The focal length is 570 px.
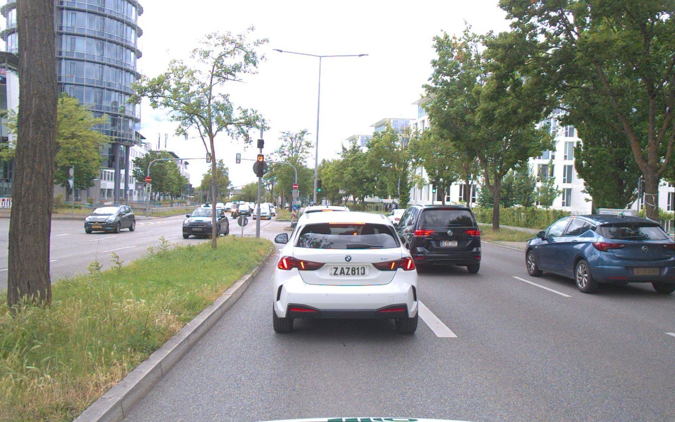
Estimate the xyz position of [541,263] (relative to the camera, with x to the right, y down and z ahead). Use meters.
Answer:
(4.59, 1.22, 13.15)

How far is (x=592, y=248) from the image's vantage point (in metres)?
10.7

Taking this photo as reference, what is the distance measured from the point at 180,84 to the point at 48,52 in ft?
32.7

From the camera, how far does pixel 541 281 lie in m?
12.4

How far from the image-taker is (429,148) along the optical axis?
39396 millimetres

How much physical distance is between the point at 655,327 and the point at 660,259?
2.73 m

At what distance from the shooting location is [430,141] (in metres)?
39.1

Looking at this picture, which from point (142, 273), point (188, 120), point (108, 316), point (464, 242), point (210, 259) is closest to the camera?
point (108, 316)

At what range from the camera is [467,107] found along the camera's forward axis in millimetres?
31669

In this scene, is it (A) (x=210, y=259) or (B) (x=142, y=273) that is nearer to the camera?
(B) (x=142, y=273)

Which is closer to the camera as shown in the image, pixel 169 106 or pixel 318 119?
pixel 169 106

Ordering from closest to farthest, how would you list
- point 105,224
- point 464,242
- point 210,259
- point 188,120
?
1. point 464,242
2. point 210,259
3. point 188,120
4. point 105,224

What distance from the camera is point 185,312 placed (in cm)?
740

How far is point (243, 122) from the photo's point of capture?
52.8 feet

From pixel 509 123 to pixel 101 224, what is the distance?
21821 mm

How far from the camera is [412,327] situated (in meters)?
6.70

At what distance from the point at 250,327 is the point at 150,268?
17.1 ft

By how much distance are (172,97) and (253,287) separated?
7.04 metres

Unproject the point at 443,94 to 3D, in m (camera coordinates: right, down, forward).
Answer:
(5.63, -6.02, 31.77)

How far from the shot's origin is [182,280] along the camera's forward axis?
32.5 feet

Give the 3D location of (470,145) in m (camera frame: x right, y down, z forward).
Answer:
(7.28, -3.38, 32.31)

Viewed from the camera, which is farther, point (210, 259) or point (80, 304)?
point (210, 259)

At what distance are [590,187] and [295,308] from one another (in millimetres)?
31576
